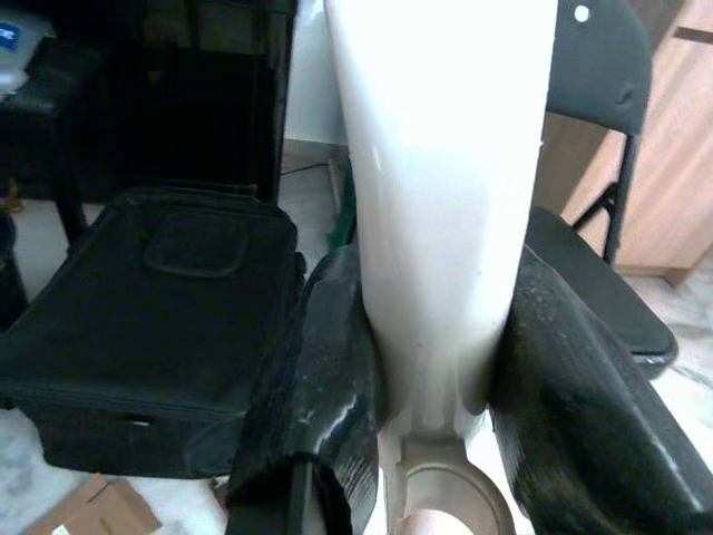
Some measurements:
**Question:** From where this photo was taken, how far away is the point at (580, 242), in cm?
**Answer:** 79.8 cm.

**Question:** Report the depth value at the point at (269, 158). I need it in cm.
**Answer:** The camera is 93.6 cm from the point at (269, 158).

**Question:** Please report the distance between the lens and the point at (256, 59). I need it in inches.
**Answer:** Close to 33.9 in.

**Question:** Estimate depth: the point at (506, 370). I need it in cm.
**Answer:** About 6.5 cm.

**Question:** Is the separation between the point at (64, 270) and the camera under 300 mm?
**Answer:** no

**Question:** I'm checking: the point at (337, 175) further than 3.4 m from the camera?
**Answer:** no

